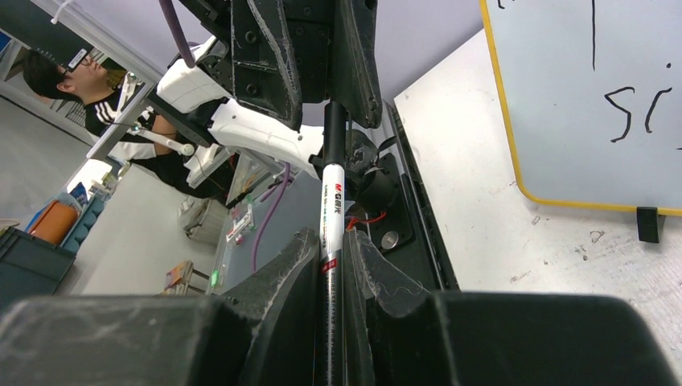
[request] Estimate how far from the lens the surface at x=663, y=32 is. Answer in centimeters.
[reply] ~24.0 cm
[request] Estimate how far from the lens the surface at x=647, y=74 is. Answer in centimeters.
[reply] ~25.6 cm
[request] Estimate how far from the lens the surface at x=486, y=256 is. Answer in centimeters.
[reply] ~40.1 cm
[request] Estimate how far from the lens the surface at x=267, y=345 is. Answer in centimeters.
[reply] ~4.7 cm
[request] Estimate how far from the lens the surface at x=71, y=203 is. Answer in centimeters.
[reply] ~250.4 cm
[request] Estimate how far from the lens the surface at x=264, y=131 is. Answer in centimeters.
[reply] ~51.8 cm
